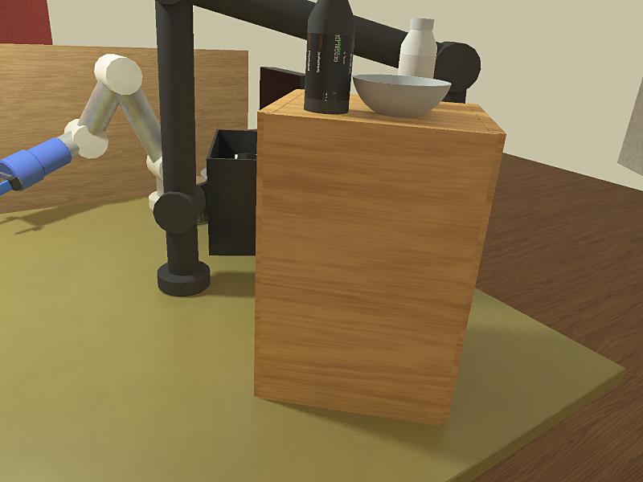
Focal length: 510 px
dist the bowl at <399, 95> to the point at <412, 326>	28 cm.
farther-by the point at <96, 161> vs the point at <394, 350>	89 cm.
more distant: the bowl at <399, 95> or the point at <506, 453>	The point at <506, 453>.
